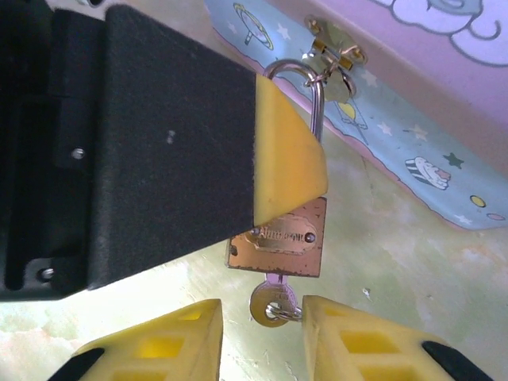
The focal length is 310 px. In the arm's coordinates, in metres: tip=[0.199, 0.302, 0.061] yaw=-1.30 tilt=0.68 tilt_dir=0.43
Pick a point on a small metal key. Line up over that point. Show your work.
Small metal key: at (271, 305)
Spot straight below the gripper: (262, 311)
Gap right in the image ≈ 0.003 m
Gap up in the image ≈ 0.002 m
Image right, in the arm's axes = (cos(yaw), sin(yaw)) = (cos(-1.30), sin(-1.30)) = (0.267, -0.964)
Image up, in the arm's axes = (-sin(yaw), cos(yaw)) = (0.964, 0.267)
Move = gap right * image right + gap up * image up = 0.003 * (0.267, -0.964) + 0.002 * (0.964, 0.267) = (0.003, -0.002) m
Goal = tip + move = (0.199, 0.302) + (0.003, -0.002) = (0.202, 0.300) m
Length of the move = sqrt(0.003^2 + (-0.002)^2) = 0.004 m
Already lined up (within 0.02 m)? 0.004 < 0.02, so yes
